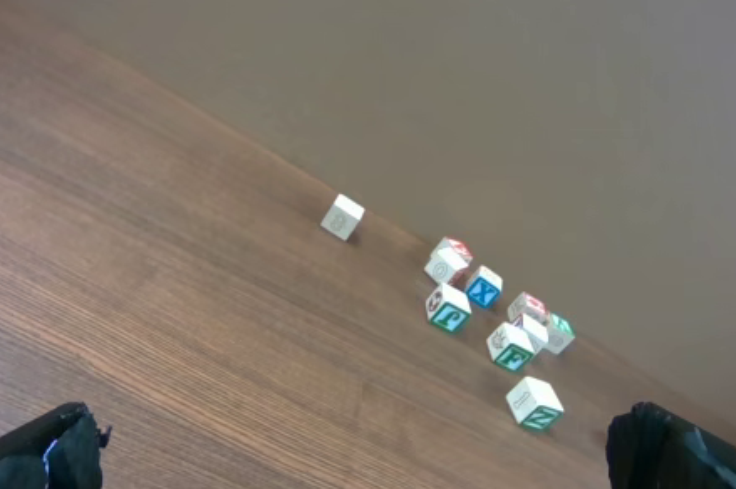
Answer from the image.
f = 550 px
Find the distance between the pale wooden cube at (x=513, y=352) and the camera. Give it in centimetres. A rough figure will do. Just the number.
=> 52
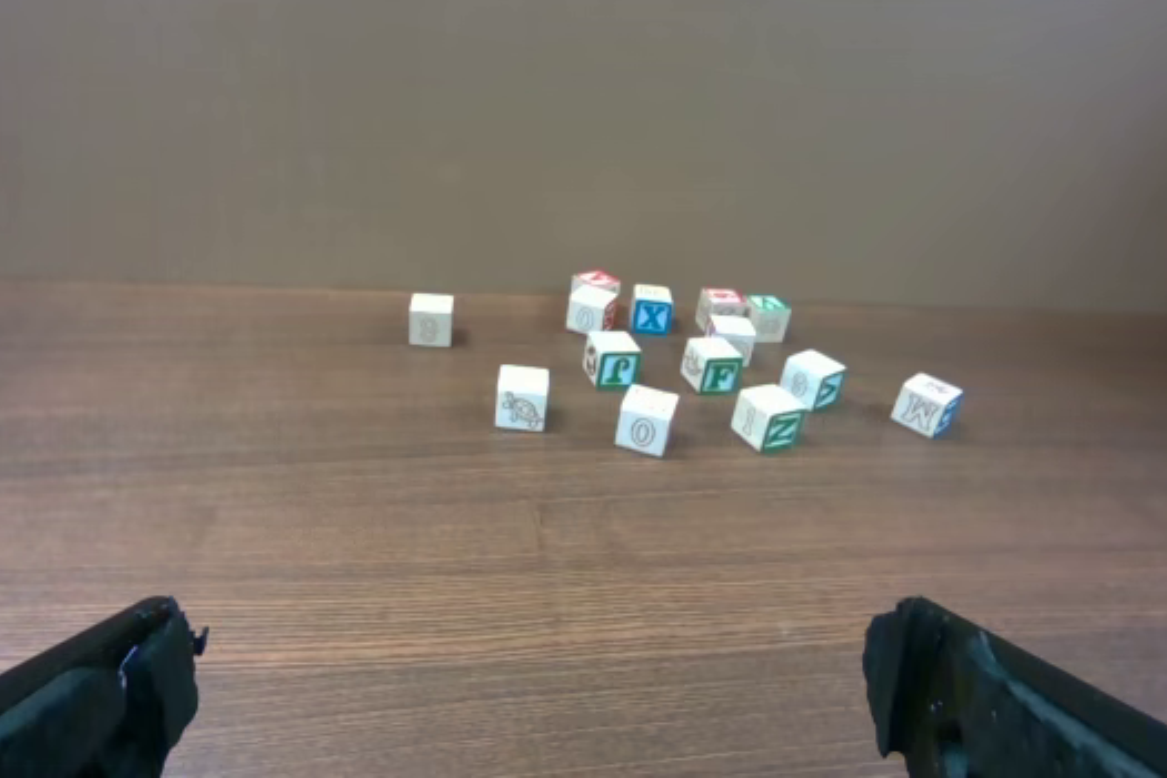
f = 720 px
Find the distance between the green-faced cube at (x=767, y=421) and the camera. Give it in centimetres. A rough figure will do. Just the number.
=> 45
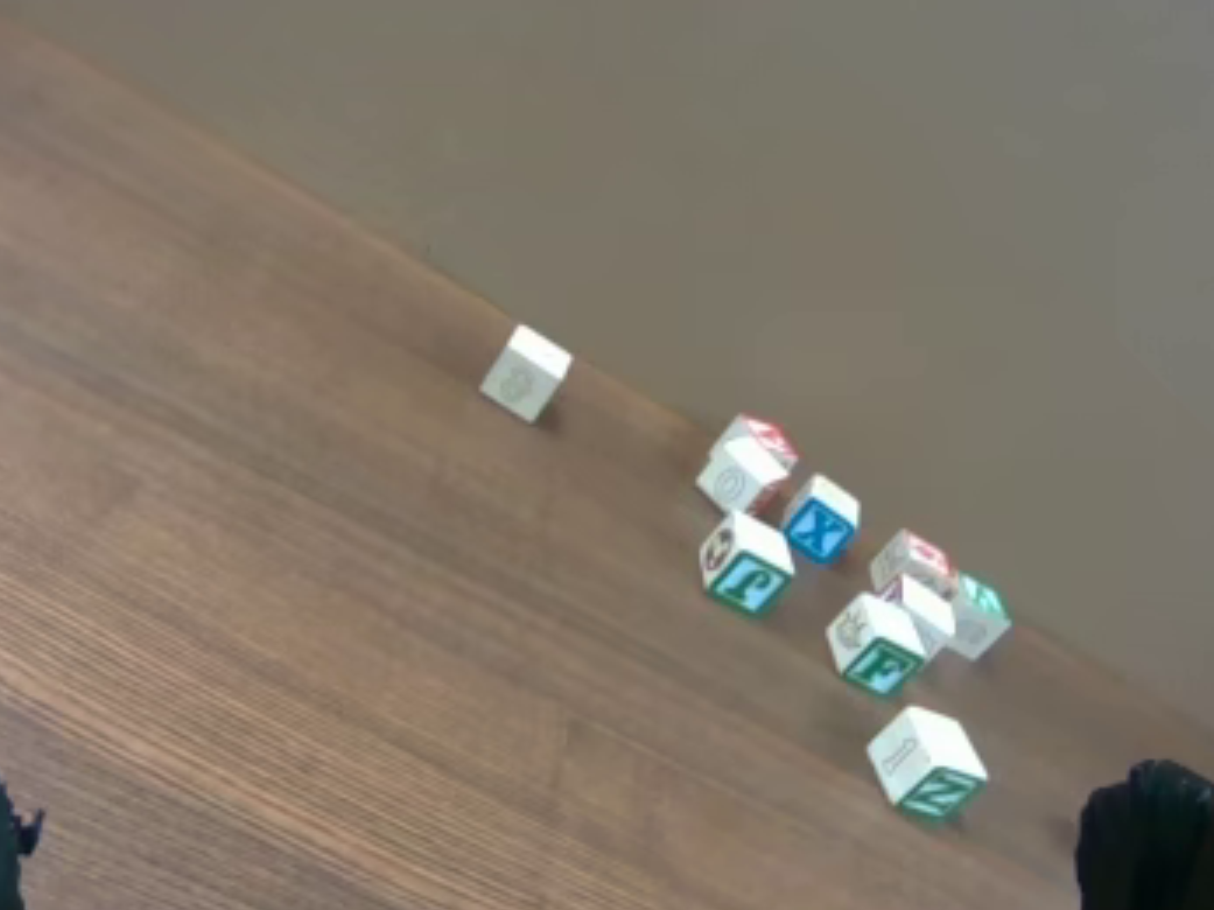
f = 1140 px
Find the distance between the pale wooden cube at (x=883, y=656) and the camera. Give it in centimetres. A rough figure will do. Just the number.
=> 52
